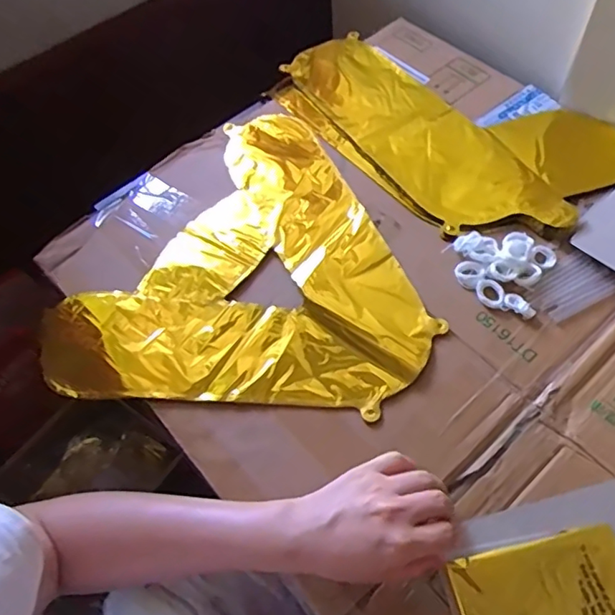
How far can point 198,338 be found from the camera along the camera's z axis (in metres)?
0.54

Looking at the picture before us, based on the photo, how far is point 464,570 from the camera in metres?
0.42

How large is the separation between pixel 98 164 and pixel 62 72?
0.26m

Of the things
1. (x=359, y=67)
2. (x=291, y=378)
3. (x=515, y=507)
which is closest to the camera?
(x=515, y=507)

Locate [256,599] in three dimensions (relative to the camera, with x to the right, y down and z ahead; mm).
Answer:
(-54, 305, 585)

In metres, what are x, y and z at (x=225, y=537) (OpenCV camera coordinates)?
(-0.059, 0.164, 0.400)

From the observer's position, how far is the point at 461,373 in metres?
0.50

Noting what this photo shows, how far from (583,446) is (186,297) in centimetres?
38.2

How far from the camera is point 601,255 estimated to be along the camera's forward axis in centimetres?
54.8

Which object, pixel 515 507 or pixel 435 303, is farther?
pixel 435 303

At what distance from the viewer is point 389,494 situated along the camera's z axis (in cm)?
39.5

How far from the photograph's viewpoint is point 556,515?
1.418ft

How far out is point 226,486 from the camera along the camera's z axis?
47.7 cm

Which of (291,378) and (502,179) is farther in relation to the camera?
(502,179)

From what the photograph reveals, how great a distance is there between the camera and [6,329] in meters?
1.04

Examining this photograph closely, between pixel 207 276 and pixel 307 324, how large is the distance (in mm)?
119

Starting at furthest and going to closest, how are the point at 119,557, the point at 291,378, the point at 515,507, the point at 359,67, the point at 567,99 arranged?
1. the point at 359,67
2. the point at 567,99
3. the point at 291,378
4. the point at 515,507
5. the point at 119,557

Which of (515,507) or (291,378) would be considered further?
(291,378)

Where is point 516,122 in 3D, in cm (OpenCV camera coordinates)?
(24.8, -22.0, 66.5)

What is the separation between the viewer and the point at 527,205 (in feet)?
1.90

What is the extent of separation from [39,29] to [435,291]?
2.498ft

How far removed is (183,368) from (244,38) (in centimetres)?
88.2

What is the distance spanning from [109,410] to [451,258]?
2.445 feet
